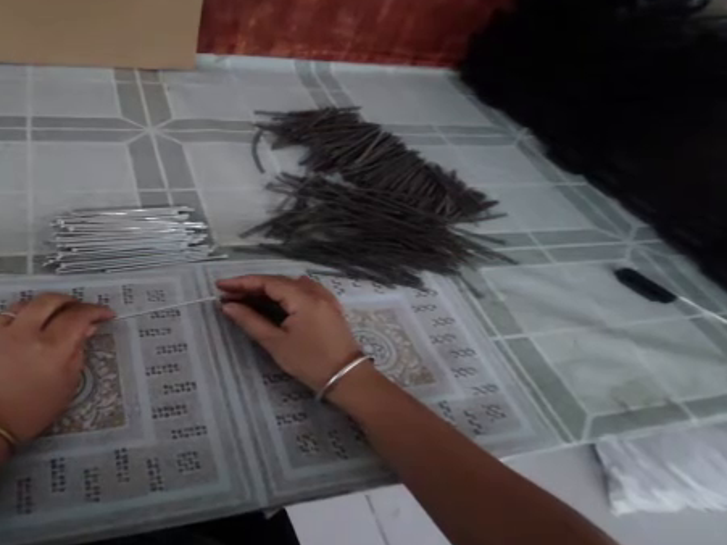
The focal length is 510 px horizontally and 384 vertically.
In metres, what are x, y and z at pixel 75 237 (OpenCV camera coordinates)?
(-0.244, -0.040, 0.392)

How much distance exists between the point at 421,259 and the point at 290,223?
14.2cm

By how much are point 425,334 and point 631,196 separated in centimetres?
45.3

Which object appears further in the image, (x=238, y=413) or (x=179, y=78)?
(x=179, y=78)

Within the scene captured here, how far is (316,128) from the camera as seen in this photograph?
1.981 feet

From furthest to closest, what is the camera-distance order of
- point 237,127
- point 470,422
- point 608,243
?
point 608,243
point 237,127
point 470,422

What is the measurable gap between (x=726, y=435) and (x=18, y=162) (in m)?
1.383

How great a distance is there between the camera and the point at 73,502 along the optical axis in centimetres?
28.5

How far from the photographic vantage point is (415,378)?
0.454 metres

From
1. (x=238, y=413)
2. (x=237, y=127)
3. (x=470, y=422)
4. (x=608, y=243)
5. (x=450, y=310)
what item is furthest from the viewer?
(x=608, y=243)

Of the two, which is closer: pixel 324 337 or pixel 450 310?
pixel 324 337

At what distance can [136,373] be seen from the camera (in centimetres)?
35.3

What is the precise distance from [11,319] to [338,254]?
0.305 m

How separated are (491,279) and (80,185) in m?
0.436

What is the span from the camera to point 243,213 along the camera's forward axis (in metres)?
0.501

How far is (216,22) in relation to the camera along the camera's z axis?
640mm

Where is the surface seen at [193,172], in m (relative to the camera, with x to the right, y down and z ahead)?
(-0.181, -0.144, 0.520)

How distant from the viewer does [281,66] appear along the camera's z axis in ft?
2.402

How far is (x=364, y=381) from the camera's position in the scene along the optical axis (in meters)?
0.368

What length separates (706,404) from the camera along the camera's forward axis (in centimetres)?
57.8

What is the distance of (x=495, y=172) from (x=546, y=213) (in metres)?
0.096

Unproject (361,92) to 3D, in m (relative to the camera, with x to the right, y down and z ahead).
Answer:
(-0.006, -0.349, 0.762)

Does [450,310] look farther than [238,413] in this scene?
Yes
